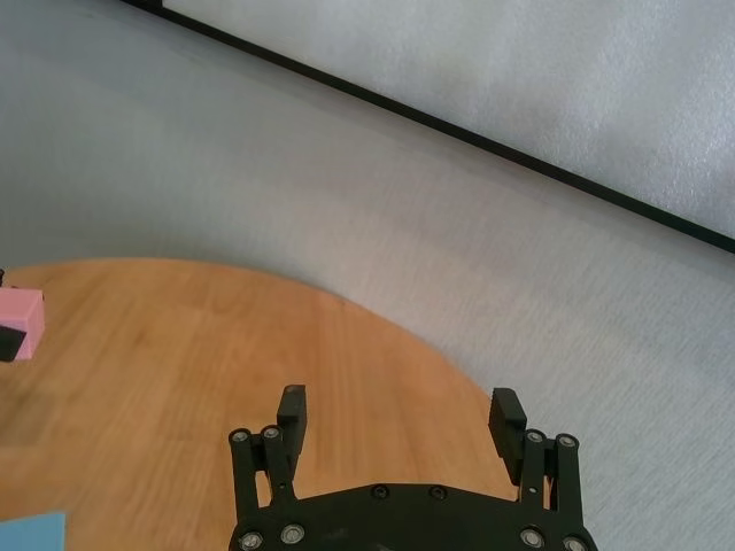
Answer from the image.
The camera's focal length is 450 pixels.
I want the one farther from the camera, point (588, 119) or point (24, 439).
point (588, 119)

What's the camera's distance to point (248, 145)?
57.9 cm

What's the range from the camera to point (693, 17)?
36.4 cm

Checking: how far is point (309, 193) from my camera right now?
56.8 cm

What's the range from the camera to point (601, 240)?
45.9 cm

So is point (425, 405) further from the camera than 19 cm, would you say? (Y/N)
Y

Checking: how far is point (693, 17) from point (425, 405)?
40.7 cm

